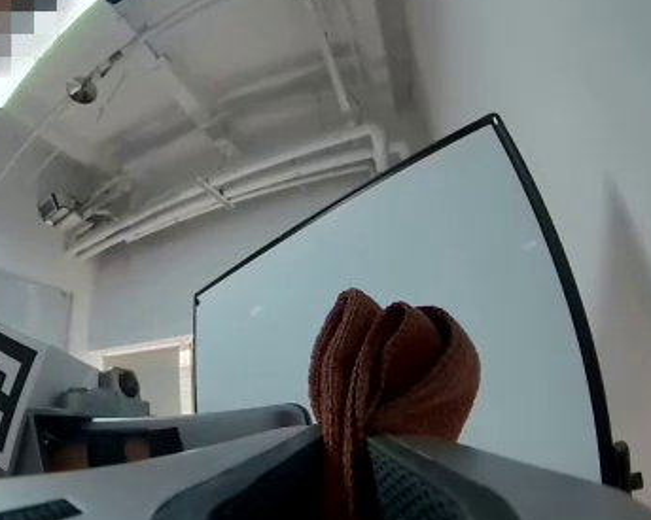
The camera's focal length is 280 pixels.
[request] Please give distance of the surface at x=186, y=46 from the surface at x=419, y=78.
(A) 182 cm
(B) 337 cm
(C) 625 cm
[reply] A
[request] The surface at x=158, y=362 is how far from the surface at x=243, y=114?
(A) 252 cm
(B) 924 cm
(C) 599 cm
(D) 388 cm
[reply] A
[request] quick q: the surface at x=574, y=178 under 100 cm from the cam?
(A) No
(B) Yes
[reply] B
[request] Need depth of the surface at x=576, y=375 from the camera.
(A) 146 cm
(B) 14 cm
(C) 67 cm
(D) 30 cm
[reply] D
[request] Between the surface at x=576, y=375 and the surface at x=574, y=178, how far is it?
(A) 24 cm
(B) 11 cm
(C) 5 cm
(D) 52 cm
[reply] D
